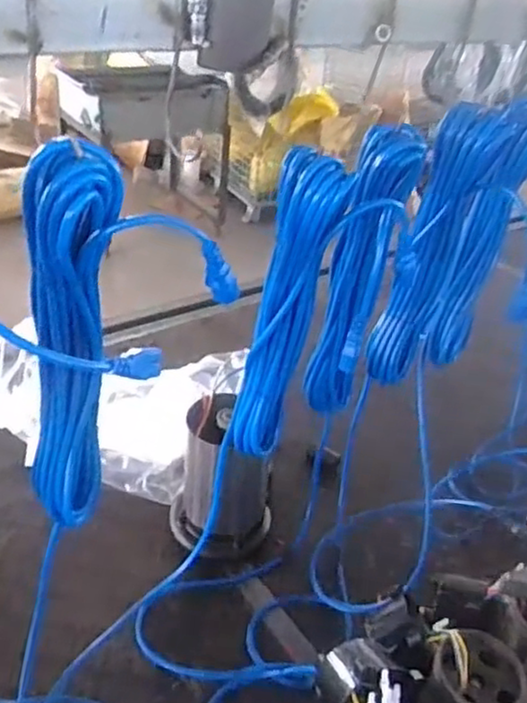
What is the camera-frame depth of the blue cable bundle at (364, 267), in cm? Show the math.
Edges: (403, 124), (311, 407)
Real size across the view ~ 31.9 cm
Size in the image = sqrt((403 - 311)**2 + (407 - 124)**2) = 298 px
Focal length ~ 670 px
Depth = focal length * real size / size in the image = 670 * 31.9 / 298 = 71.7 cm
